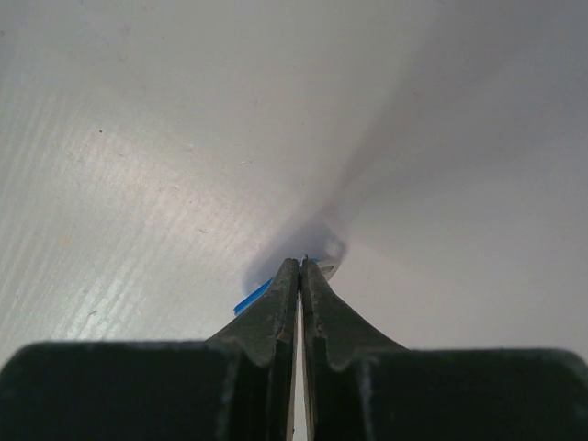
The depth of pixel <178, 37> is 14.2 centimetres.
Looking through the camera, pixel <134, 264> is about 18.6 centimetres away.
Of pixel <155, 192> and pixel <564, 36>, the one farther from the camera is pixel <155, 192>.
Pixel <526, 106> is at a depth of 14.5 centimetres.
